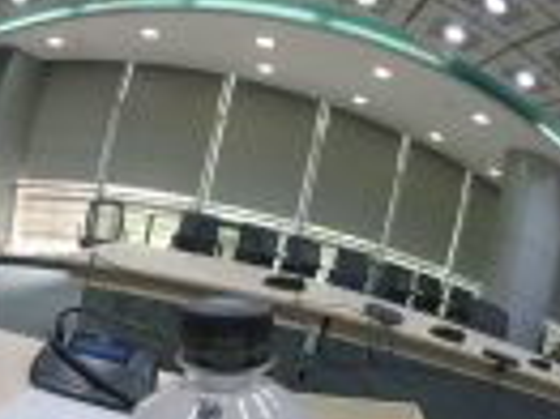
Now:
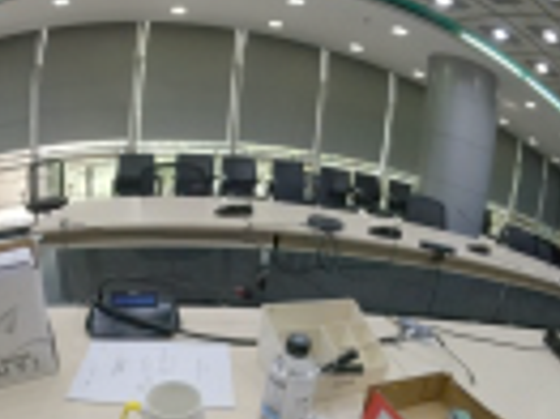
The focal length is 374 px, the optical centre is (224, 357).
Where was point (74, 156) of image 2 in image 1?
[139, 202]
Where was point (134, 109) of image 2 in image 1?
[208, 166]
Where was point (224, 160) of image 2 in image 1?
[289, 238]
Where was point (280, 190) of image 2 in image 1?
[339, 277]
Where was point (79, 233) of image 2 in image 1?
[106, 271]
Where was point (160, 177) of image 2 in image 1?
[221, 243]
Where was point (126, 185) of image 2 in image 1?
[184, 244]
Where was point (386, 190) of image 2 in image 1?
[448, 296]
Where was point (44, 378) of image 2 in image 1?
out of view
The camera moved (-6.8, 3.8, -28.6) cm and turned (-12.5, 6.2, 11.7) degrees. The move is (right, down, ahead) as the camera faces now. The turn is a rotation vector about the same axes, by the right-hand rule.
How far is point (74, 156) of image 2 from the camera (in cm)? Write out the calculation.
Same point in image 1: (139, 202)
Lens distortion: too large to triangulate
Depth by eye ≈ 410.2 cm
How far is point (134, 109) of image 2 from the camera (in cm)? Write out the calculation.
Same point in image 1: (208, 166)
Lens distortion: too large to triangulate
Depth by eye ≈ 396.6 cm
